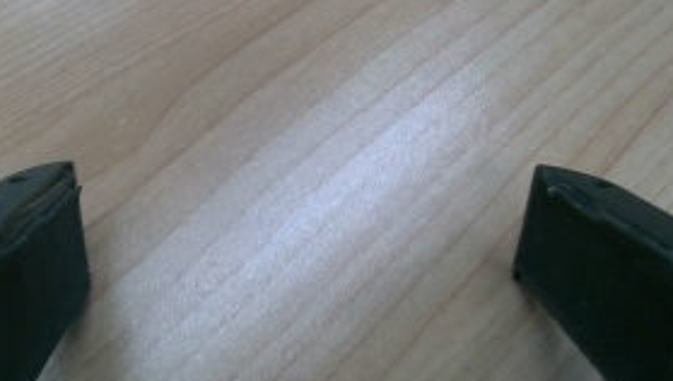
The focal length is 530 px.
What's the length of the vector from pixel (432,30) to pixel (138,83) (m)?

0.072 m

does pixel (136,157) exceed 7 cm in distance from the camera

yes

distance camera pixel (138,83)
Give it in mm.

116 mm

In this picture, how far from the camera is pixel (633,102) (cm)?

13.2 cm

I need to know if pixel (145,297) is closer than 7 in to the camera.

yes

